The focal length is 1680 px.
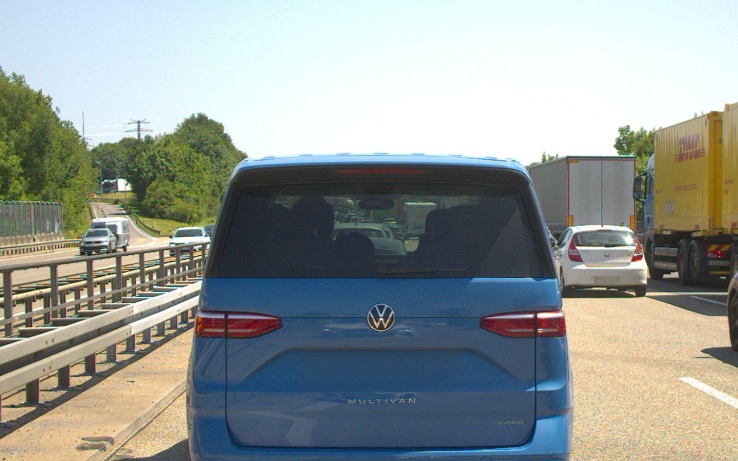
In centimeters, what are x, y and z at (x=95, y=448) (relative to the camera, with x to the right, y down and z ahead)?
(-178, 141, 1097)

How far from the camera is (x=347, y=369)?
781 cm

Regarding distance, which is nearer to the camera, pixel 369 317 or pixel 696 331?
pixel 369 317

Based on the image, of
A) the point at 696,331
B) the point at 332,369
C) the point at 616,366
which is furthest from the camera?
the point at 696,331

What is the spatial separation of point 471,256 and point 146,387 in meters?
7.45

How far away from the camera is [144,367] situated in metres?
16.9

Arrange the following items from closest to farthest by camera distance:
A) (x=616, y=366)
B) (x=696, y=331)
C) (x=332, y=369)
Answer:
(x=332, y=369) < (x=616, y=366) < (x=696, y=331)

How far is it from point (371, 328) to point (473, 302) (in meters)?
0.49

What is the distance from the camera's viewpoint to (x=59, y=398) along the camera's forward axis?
1387cm

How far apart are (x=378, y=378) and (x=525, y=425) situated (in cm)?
71

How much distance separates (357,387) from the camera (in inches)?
305

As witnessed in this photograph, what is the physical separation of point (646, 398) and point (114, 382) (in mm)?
4807

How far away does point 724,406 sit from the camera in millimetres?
14118

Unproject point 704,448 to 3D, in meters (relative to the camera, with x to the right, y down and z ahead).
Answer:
(2.31, 1.49, 11.50)

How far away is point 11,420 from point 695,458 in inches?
189

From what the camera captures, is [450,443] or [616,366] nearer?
[450,443]

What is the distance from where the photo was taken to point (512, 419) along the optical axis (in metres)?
7.74

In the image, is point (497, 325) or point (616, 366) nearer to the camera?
point (497, 325)

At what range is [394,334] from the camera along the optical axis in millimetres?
7647

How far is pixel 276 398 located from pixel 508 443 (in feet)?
3.59

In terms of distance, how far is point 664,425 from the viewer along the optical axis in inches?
501

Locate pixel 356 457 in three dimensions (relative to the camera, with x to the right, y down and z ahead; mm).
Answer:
(-56, 1038, 7712)

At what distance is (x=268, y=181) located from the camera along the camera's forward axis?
26.0 ft
